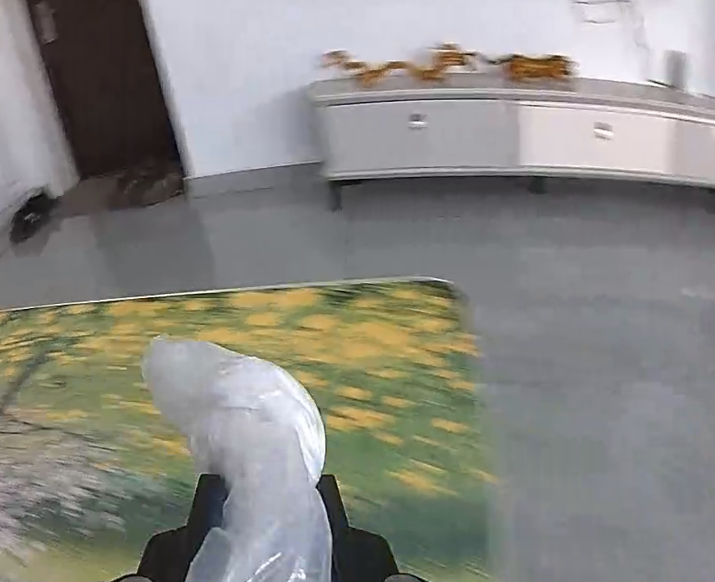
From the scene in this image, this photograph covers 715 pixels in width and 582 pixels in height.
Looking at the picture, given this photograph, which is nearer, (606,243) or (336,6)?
(606,243)

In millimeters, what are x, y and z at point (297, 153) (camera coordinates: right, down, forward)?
(-219, -540, 1951)

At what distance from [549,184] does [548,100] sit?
0.414 m

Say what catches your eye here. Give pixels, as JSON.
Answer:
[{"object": "bunched translucent white plastic bag", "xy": [256, 441]}]

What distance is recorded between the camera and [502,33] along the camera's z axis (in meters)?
1.645

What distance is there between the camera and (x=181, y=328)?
42.4 cm

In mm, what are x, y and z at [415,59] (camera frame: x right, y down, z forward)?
(236, -834, 1722)

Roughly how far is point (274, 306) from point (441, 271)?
0.972 meters

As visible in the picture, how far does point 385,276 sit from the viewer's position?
1.361m

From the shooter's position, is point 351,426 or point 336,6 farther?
point 336,6

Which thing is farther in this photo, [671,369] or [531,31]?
[531,31]

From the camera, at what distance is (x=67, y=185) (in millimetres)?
2556

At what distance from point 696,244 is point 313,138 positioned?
4.701ft

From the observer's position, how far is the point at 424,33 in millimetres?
1667

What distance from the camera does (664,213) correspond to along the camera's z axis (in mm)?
1634

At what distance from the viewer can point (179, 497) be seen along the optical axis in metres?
0.270

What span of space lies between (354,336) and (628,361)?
87.0 cm

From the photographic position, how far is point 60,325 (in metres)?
0.452
